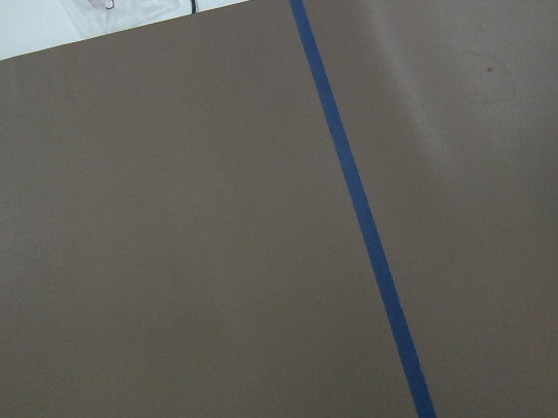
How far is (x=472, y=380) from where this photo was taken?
280 mm

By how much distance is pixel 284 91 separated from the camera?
35.6 centimetres

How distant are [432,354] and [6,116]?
0.353 metres

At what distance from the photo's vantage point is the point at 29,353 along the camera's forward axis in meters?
0.309

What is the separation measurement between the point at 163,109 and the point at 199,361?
18.5 cm

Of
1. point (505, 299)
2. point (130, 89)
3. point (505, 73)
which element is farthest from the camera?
point (130, 89)

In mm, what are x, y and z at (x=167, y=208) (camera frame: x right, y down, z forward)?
(-77, 0, 334)

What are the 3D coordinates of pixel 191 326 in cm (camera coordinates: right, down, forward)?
(-5.5, 7.5, 30.6)

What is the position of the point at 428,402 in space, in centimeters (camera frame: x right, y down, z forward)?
(8.6, 11.2, 27.9)

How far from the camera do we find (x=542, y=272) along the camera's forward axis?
0.296 meters

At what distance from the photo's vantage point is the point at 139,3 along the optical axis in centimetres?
53.1

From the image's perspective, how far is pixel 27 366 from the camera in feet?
1.006

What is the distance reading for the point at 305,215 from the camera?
0.323 m

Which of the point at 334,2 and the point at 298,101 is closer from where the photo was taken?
the point at 298,101

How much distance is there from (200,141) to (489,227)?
0.678ft

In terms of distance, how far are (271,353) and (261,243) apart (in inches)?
2.77

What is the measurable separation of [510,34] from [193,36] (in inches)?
9.60

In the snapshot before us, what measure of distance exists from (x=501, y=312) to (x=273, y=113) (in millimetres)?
202

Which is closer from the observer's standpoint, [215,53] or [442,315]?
[442,315]

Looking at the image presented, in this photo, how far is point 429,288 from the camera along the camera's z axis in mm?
299

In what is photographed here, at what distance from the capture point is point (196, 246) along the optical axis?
0.323 m

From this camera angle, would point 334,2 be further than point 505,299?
Yes

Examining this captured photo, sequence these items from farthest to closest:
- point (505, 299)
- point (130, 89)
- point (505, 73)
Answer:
point (130, 89), point (505, 73), point (505, 299)
